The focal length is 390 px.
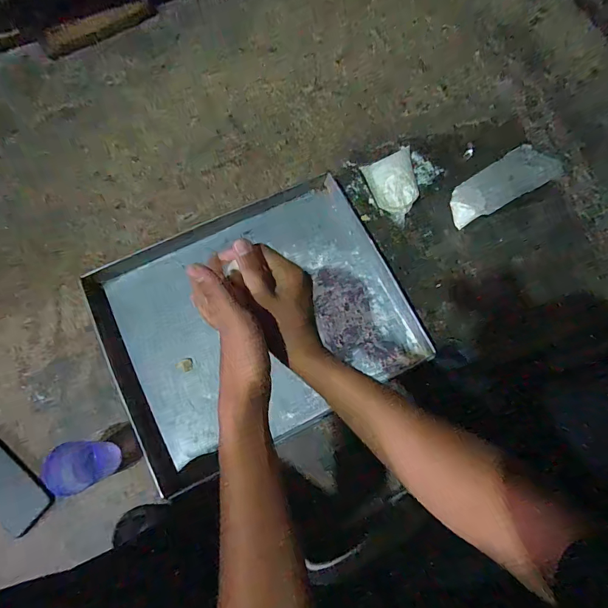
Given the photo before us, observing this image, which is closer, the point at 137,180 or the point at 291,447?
the point at 291,447

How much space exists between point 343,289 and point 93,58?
0.813 meters

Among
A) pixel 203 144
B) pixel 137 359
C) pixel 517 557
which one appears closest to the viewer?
pixel 517 557

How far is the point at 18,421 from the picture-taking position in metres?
0.695

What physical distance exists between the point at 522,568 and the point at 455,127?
0.867 metres

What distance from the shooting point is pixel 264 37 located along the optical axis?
3.196ft

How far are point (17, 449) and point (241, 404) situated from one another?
592mm

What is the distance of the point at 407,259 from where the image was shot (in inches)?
31.63

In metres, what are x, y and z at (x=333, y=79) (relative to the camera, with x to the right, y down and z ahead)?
(0.071, -0.542, 0.947)

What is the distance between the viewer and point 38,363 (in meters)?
0.724

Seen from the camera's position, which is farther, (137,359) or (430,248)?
(430,248)

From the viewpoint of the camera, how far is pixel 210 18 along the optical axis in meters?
0.963

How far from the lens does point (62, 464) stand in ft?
2.008

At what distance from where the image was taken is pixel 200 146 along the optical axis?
867mm

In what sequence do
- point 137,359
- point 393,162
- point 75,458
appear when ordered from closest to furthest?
point 75,458 < point 137,359 < point 393,162

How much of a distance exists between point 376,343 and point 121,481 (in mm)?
521

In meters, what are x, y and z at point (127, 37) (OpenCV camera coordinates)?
(-0.426, -0.645, 0.951)

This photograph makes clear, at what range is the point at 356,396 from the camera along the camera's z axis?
370 mm

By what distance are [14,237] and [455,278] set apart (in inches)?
34.87

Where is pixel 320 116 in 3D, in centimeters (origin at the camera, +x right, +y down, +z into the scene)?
(3.7, -43.5, 91.2)

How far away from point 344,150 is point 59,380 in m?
0.741

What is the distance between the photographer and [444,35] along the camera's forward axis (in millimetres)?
964

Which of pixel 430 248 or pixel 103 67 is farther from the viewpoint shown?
pixel 103 67
